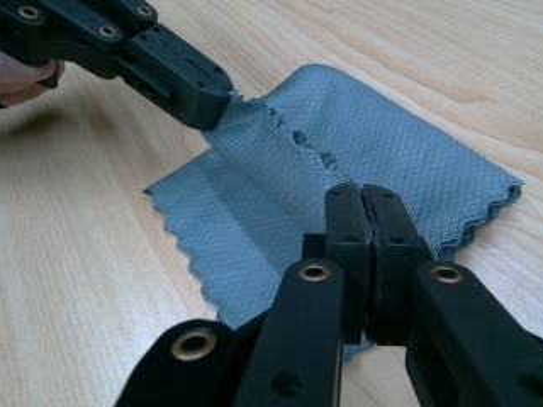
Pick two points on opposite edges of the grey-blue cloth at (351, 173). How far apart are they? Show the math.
Physical span: about 12.4 cm
Endpoints: (184, 249), (444, 132)
Span in the image = sqrt((444 - 184)^2 + (249 - 132)^2) = 285 px
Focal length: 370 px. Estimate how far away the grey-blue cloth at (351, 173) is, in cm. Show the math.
Distance from the camera = focal length * physical span / span in the image = 370 * 12.4 / 285 = 16.1 cm
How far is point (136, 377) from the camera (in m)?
0.05
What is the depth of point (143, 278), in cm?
15.5
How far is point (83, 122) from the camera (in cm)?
22.2
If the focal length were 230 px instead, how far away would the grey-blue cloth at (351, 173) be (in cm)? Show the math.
Distance from the camera = focal length * physical span / span in the image = 230 * 12.4 / 285 = 10.0 cm
